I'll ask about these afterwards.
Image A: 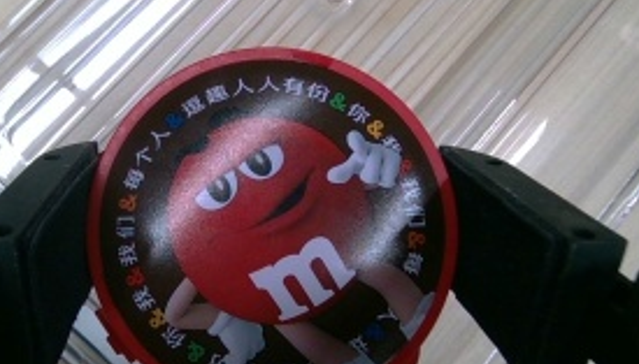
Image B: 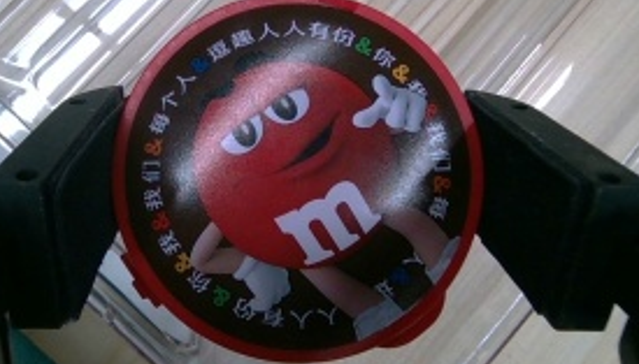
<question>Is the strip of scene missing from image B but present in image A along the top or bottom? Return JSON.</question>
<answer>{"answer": "top"}</answer>
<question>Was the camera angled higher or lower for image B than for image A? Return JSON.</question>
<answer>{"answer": "lower"}</answer>
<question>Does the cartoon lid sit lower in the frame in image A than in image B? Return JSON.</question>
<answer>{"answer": "yes"}</answer>
